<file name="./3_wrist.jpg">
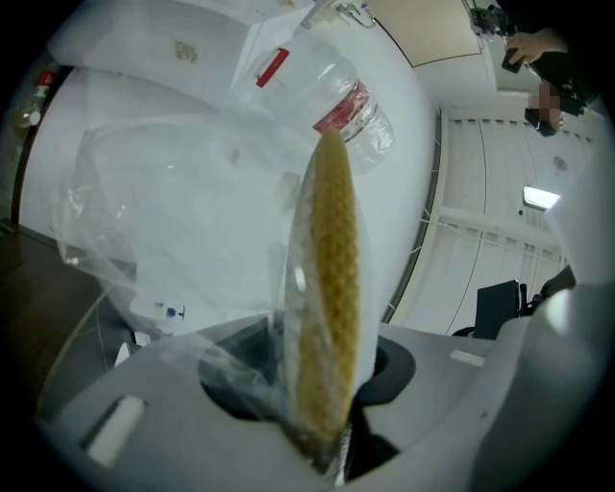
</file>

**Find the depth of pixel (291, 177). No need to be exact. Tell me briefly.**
Pixel (291, 177) sits 0.47 m from the camera.

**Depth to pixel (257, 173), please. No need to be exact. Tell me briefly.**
The camera sees pixel (257, 173) at a depth of 0.41 m.

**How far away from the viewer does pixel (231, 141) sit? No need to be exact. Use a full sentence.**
The distance from the camera to pixel (231, 141) comes out to 0.34 m.

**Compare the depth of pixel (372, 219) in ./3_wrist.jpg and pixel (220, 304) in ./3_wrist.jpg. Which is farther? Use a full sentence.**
As for pixel (372, 219) in ./3_wrist.jpg and pixel (220, 304) in ./3_wrist.jpg, the farther away is pixel (372, 219) in ./3_wrist.jpg.

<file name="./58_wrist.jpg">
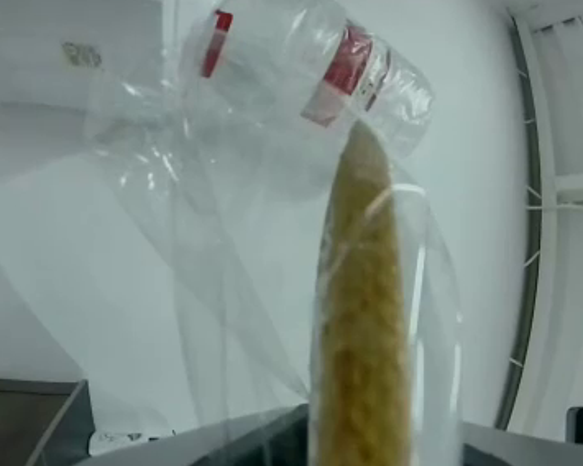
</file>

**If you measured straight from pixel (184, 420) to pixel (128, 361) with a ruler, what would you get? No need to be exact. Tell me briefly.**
Pixel (184, 420) and pixel (128, 361) sit about 0.17 m from each other.

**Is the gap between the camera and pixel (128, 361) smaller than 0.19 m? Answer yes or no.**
No

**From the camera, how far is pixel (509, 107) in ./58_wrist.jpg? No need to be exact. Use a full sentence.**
The range from the camera to pixel (509, 107) in ./58_wrist.jpg is 1.23 m.

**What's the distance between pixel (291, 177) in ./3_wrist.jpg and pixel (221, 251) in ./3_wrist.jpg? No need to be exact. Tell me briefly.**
Pixel (291, 177) in ./3_wrist.jpg and pixel (221, 251) in ./3_wrist.jpg are 0.34 m apart.

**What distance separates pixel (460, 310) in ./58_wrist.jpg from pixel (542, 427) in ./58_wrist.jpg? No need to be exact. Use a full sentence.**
Going straight from pixel (460, 310) in ./58_wrist.jpg to pixel (542, 427) in ./58_wrist.jpg covers 1.18 m.

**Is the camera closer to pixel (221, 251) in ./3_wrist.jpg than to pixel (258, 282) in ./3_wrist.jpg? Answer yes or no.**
Yes

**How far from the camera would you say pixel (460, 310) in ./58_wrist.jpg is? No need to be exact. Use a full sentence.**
Seen from the camera, pixel (460, 310) in ./58_wrist.jpg lies at a depth of 0.81 m.

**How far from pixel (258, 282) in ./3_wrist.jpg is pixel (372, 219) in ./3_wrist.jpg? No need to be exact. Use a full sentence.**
A string stretched from pixel (372, 219) in ./3_wrist.jpg to pixel (258, 282) in ./3_wrist.jpg would measure 0.72 m.

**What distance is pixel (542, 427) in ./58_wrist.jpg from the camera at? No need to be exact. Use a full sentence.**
The camera sees pixel (542, 427) in ./58_wrist.jpg at a depth of 0.70 m.

